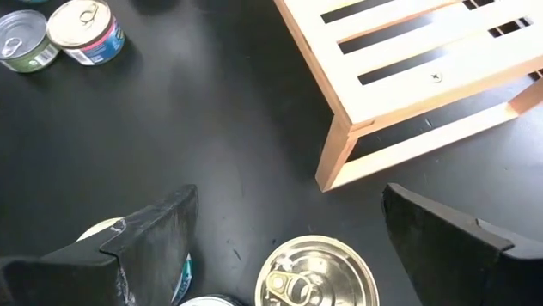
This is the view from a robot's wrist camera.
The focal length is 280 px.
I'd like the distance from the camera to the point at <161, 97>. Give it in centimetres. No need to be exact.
36 cm.

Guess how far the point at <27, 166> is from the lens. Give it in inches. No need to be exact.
Roughly 13 in from the viewpoint.

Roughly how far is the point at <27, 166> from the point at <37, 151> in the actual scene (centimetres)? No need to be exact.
roughly 2 cm

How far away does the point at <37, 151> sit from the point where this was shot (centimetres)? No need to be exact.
Around 35 cm.

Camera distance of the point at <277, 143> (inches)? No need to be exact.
Depth: 13 in.

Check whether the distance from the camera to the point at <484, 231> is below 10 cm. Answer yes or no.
yes

